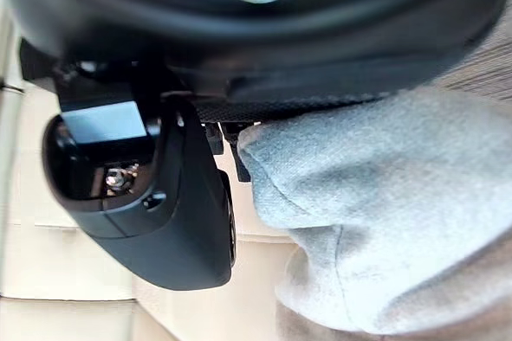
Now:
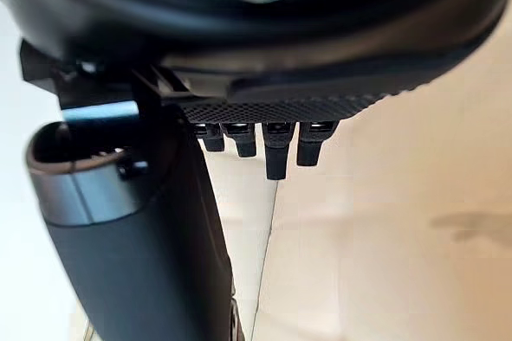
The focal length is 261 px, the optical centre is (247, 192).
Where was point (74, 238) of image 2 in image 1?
on the gripper
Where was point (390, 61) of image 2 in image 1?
on the gripper
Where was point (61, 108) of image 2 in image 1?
on the gripper
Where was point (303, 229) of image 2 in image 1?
hidden
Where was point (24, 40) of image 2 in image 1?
on the gripper
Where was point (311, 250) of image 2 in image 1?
hidden
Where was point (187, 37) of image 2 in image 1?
on the gripper
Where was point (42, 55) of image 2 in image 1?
on the gripper
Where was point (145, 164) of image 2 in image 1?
on the gripper
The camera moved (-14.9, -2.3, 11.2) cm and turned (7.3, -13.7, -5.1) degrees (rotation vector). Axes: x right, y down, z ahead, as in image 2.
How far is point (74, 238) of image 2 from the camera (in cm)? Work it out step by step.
In image 1: it moves with the camera, so can't triangulate
Depth by eye ≈ 4.7 cm
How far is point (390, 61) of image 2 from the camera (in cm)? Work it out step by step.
In image 1: it moves with the camera, so can't triangulate
Depth by eye ≈ 4.9 cm
